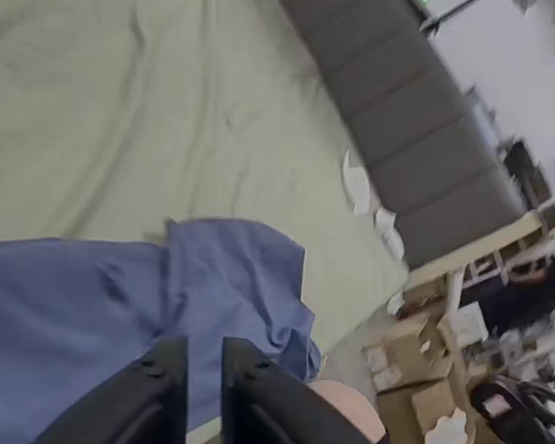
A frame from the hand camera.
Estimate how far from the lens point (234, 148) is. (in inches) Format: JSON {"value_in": 21.0}
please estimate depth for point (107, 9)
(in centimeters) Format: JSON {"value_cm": 40.8}
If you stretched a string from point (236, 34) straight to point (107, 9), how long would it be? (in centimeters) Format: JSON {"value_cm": 38.6}
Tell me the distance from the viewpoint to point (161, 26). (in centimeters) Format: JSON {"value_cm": 50.0}
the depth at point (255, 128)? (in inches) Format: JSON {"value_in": 24.4}
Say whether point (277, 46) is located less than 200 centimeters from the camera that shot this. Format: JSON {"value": true}
